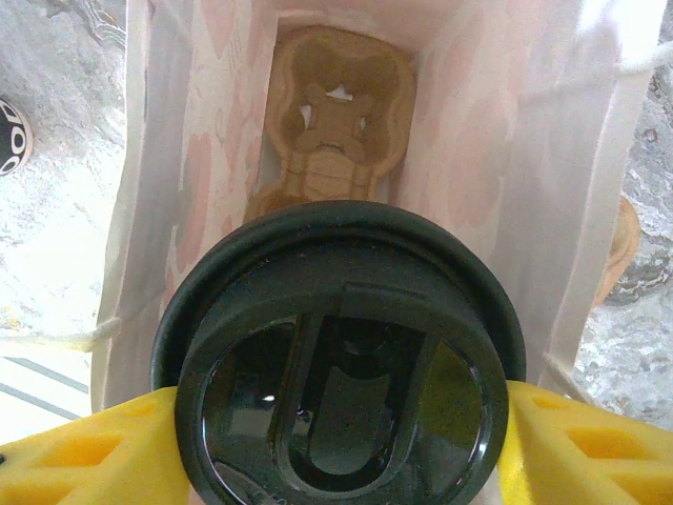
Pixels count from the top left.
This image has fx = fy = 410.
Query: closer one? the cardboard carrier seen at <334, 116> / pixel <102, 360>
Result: Pixel <102, 360> is the nearer one.
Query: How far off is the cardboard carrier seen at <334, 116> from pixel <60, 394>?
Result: My estimate is 33.8 cm.
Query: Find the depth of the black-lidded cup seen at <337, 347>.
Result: Depth: 7.9 cm.
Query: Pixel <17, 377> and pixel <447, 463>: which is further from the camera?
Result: Pixel <17, 377> is deeper.
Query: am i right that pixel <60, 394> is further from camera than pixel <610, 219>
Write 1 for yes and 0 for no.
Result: 1
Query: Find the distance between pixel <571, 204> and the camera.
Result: It's roughly 10.8 cm from the lens.
